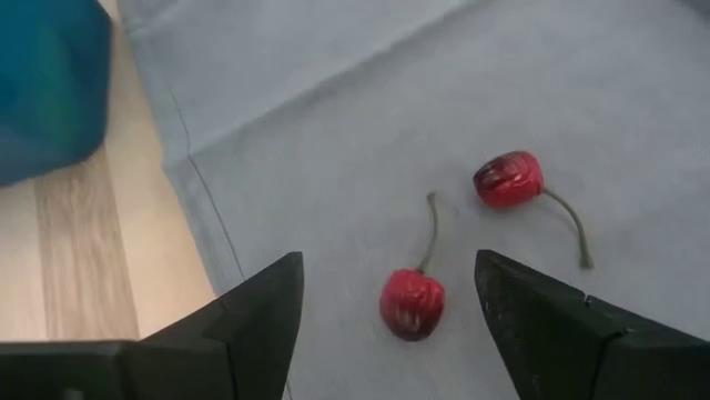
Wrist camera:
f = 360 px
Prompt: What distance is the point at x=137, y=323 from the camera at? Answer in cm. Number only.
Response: 15.7

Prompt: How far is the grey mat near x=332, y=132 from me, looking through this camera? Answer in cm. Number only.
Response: 16.6

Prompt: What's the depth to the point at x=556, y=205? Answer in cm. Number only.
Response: 13.5

